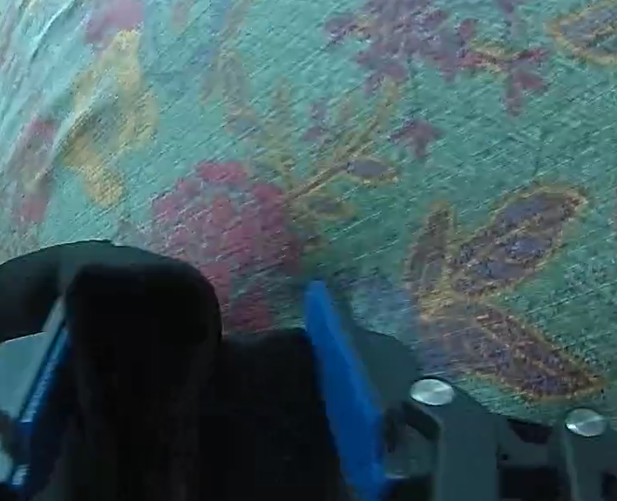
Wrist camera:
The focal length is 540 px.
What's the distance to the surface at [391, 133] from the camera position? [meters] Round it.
~0.10 m
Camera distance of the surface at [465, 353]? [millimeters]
~87 mm
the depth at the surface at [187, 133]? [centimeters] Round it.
~15 cm
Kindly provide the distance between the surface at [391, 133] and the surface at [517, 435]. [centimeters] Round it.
~6 cm
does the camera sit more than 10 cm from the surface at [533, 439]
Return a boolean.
false
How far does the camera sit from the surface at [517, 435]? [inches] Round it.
~3 in
